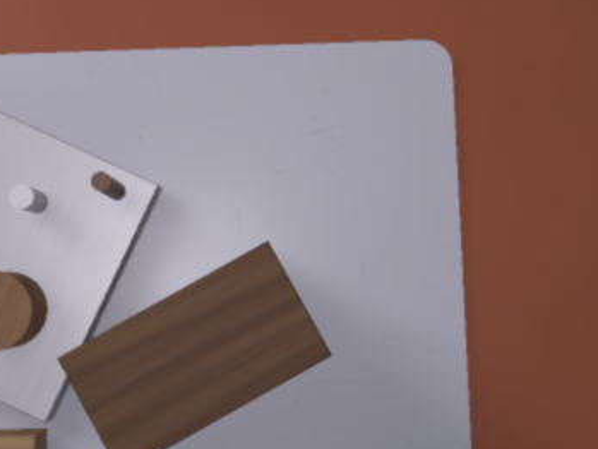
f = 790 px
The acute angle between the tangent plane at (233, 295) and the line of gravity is 90 degrees.
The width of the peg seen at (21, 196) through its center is 1.0 centimetres.
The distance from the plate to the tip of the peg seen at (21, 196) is 2.0 centimetres.
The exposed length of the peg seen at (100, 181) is 3.1 centimetres.
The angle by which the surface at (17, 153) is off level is 0 degrees.
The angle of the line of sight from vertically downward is 5 degrees.
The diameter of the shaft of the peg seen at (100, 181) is 0.8 centimetres.
